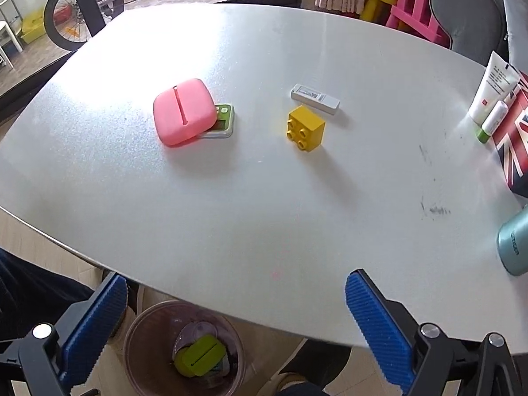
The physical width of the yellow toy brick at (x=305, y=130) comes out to 0.041 m.
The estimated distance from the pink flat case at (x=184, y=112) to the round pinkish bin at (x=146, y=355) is 0.461 m.
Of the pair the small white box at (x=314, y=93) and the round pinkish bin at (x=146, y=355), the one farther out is the round pinkish bin.
